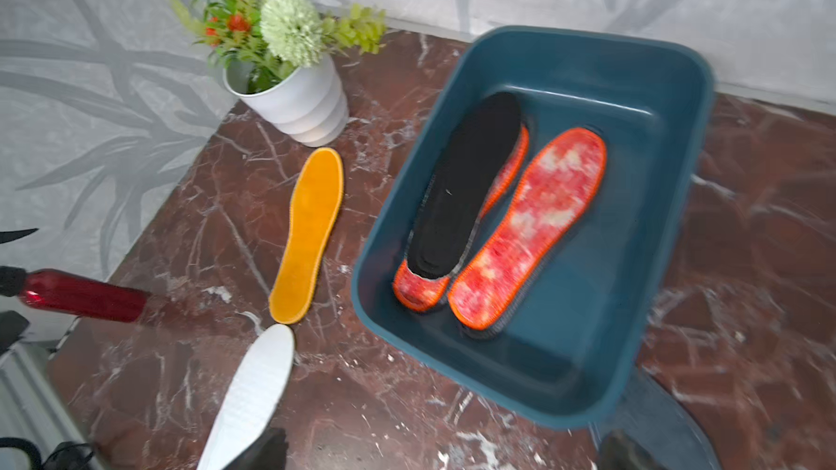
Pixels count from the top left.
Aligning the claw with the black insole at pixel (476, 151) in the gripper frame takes 4.0 centimeters right and 3.1 centimeters up.
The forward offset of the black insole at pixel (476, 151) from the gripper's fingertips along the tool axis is 32.2 centimeters.
